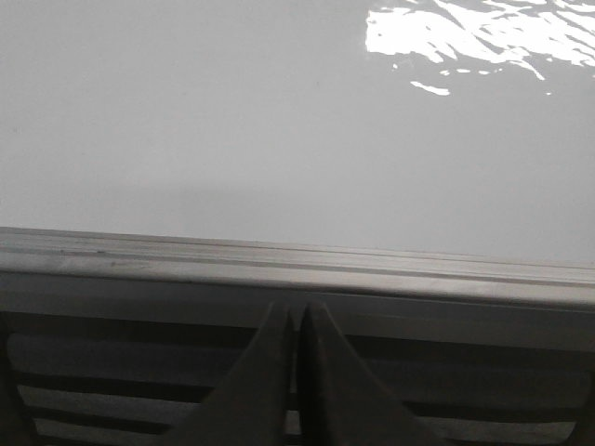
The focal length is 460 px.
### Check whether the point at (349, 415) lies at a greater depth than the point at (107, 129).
No.

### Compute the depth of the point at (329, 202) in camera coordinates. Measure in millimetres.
215

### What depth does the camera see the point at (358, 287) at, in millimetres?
206

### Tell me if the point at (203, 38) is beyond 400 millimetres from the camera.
No.

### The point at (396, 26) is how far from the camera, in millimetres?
221

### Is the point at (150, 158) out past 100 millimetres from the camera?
Yes.

